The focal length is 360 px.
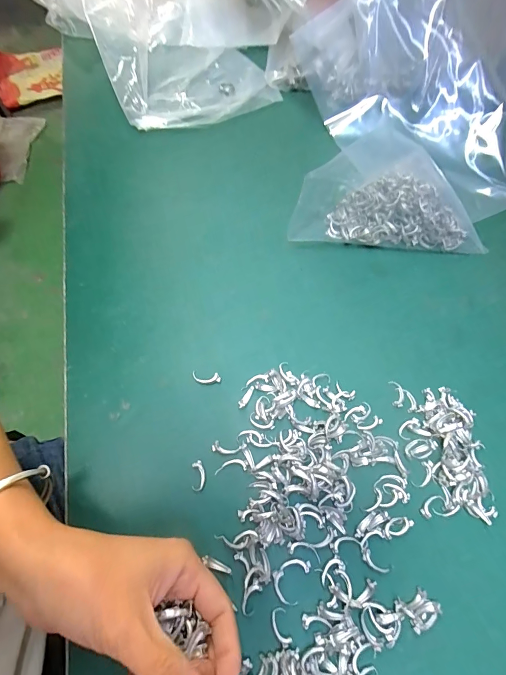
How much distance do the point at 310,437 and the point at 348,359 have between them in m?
0.081

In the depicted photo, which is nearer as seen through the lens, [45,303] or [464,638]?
[464,638]

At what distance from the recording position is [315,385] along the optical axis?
31.4 cm

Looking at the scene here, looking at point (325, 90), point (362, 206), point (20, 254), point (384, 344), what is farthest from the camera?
point (20, 254)

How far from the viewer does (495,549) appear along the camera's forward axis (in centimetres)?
26.2

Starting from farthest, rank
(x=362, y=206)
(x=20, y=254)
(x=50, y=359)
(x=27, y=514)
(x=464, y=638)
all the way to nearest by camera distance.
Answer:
1. (x=20, y=254)
2. (x=50, y=359)
3. (x=362, y=206)
4. (x=464, y=638)
5. (x=27, y=514)

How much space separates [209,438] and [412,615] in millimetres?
181

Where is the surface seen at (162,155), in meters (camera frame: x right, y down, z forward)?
(-0.108, -0.216, 0.433)

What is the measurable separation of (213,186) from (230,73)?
0.220 meters

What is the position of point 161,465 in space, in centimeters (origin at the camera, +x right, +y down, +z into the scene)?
(-7.0, 9.8, 28.0)

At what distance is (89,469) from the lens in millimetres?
278

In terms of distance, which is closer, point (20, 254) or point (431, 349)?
point (431, 349)

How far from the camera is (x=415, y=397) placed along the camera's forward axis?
12.24 inches

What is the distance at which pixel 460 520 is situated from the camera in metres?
0.269

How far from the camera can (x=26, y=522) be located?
196 millimetres

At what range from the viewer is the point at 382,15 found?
39.9 cm

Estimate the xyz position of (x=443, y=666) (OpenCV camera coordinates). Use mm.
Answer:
(122, 211, 233)

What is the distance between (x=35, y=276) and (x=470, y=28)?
4.275ft

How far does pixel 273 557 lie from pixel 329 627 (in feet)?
0.175

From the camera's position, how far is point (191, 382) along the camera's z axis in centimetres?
31.2

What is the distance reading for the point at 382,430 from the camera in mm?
297

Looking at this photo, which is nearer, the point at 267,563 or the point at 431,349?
the point at 267,563

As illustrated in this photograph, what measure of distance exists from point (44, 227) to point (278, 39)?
3.726 feet
